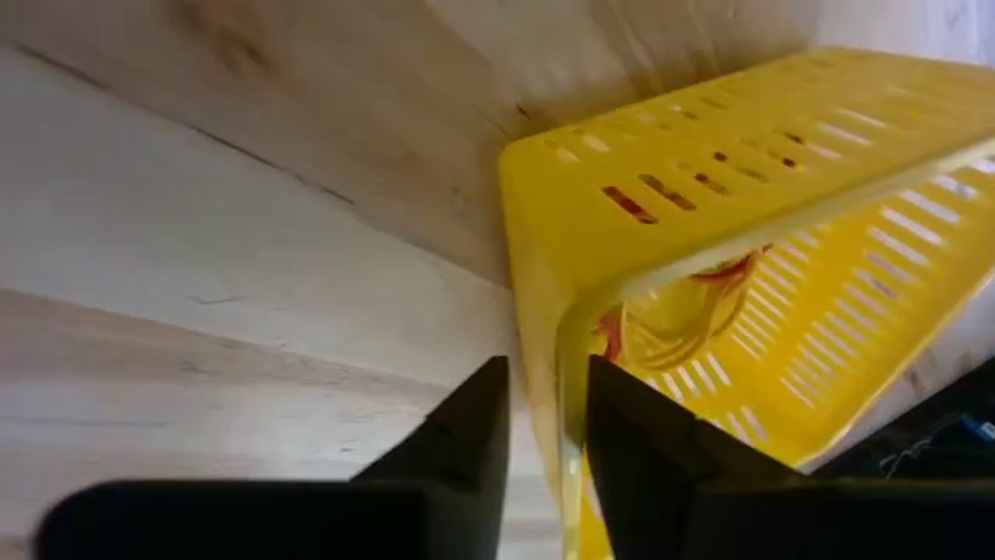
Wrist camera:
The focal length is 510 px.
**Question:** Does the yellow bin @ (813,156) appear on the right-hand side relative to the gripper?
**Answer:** Yes

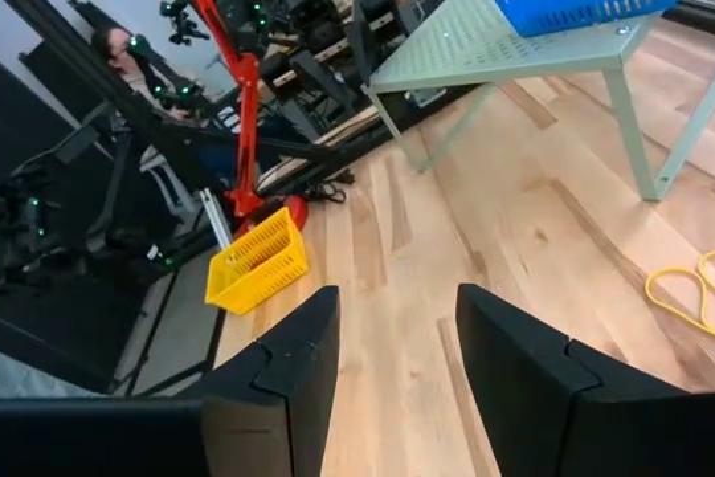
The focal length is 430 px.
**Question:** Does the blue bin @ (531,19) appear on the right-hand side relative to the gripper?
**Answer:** Yes

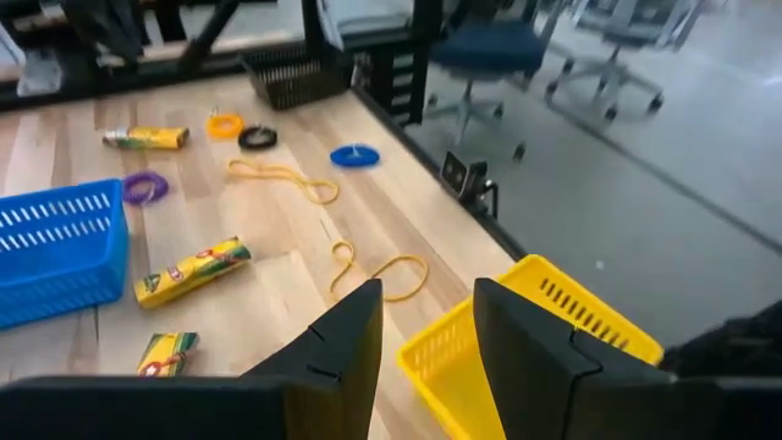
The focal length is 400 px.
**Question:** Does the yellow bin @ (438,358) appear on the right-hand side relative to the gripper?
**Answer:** Yes

